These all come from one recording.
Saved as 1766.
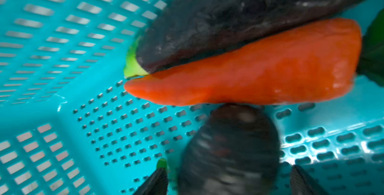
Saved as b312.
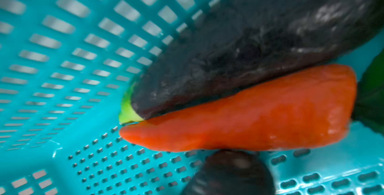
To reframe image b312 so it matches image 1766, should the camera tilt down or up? down
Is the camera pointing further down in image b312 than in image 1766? no
